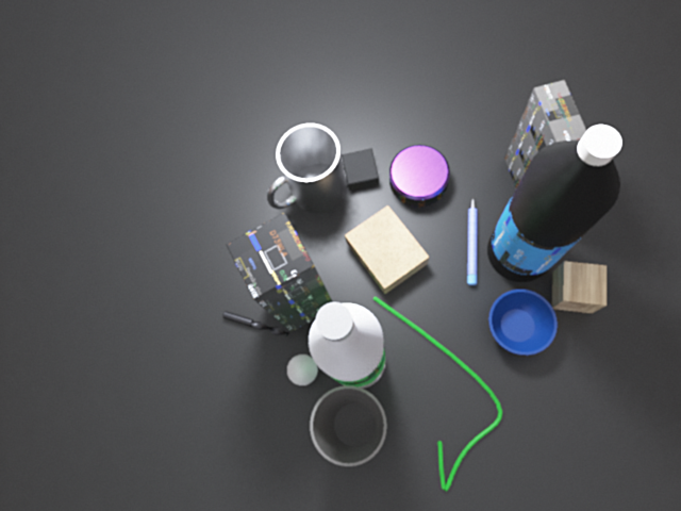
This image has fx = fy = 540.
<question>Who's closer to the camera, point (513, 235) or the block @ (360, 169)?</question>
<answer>Point (513, 235).</answer>
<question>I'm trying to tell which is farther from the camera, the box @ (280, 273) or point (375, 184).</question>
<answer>Point (375, 184).</answer>
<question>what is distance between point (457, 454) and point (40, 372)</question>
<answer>~58.1 cm.</answer>
